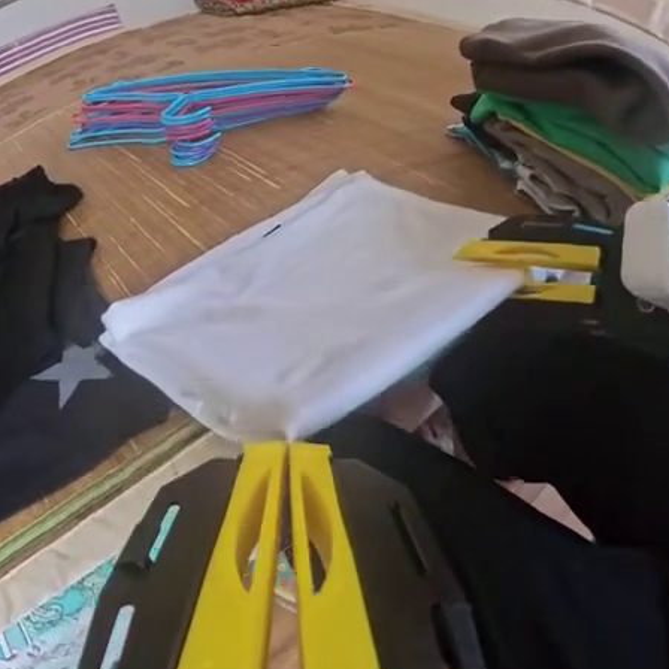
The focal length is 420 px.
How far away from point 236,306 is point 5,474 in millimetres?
267

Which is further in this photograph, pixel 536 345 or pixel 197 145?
pixel 197 145

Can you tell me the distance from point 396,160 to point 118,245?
1.409 feet

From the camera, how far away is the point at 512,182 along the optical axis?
651 millimetres

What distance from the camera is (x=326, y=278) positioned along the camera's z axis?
42.1cm

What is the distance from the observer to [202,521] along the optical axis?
0.274 feet

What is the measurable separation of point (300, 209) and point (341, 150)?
0.790ft

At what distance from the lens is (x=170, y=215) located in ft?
1.766

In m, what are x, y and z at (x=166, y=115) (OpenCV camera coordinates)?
(-0.230, -0.329, 0.560)

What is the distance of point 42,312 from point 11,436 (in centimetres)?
14.9

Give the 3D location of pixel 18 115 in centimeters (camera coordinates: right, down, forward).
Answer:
(-89.4, -71.9, 98.8)

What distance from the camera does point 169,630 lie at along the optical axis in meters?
0.057

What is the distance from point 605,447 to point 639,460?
0.033 metres

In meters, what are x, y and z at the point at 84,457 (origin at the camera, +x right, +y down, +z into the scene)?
(-0.215, 0.097, 0.312)

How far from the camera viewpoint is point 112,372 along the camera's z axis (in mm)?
368

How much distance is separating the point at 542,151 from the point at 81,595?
73.9 cm

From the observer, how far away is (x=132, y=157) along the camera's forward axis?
674 mm

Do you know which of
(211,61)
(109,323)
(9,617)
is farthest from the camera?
(211,61)

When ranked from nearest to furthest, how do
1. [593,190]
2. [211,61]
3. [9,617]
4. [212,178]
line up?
[9,617], [593,190], [212,178], [211,61]

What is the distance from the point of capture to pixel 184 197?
57.0cm

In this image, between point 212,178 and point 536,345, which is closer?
point 536,345

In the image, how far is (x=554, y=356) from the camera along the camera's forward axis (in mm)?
370

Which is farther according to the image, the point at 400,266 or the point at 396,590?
the point at 400,266
